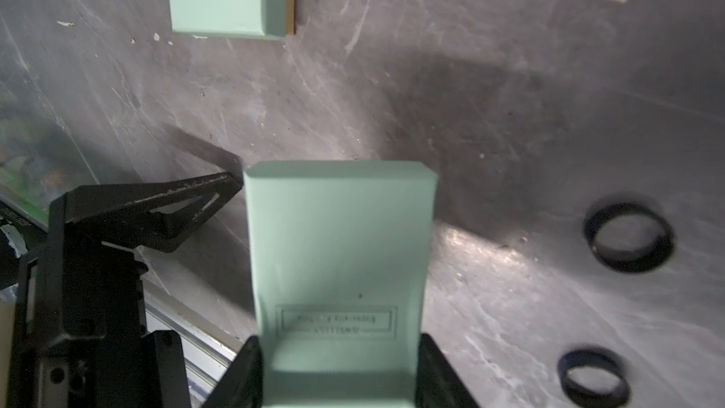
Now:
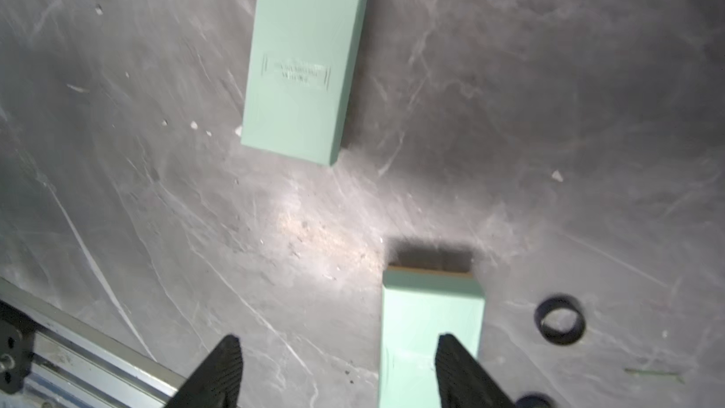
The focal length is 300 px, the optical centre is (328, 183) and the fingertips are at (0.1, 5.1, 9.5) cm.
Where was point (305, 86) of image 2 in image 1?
out of view
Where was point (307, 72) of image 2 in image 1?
out of view
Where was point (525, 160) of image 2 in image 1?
out of view
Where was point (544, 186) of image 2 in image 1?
[592, 18]
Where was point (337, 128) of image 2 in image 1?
out of view
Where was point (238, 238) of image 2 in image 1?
[213, 160]
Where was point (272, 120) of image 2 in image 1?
out of view
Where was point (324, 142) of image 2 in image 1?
[252, 1]
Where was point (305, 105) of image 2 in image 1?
out of view
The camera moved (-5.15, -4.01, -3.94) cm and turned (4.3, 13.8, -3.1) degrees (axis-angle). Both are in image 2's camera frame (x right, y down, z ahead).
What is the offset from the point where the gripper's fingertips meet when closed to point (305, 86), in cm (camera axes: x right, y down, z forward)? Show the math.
Match in image 1: out of view, so can't triangulate
Depth by eye ≈ 14.6 cm
Right of the camera ≈ -1.1 cm
Down from the camera ≈ -4.4 cm
From the fingertips = (right, down, depth) - fingertips = (-1.1, -4.4, 14.6) - (0.1, 5.1, 9.5) = (-1.2, -9.5, 5.1) cm
Between the fingers? no
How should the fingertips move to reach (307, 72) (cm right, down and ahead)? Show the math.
Match in image 1: out of view, so can't triangulate
Depth by eye ≈ 14.5 cm
Right of the camera ≈ -1.1 cm
Down from the camera ≈ -5.0 cm
From the fingertips = (right, down, depth) - fingertips = (-1.1, -5.0, 14.5) - (0.1, 5.1, 9.5) = (-1.2, -10.1, 5.0) cm
Between the fingers? no
